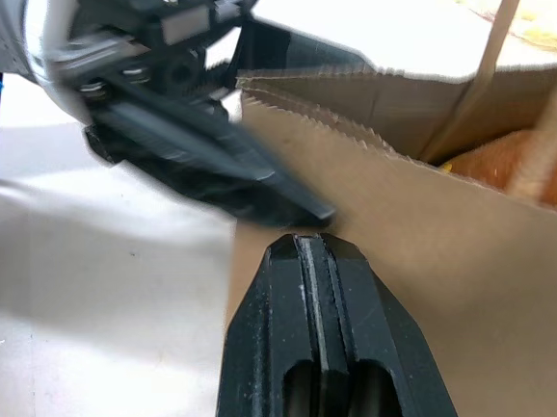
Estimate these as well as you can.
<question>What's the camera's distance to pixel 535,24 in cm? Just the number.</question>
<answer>39.7</answer>
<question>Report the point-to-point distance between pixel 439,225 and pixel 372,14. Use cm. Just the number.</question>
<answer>43.5</answer>
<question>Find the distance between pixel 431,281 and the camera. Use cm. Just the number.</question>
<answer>8.4</answer>
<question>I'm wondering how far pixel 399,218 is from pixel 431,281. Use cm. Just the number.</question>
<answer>1.6</answer>
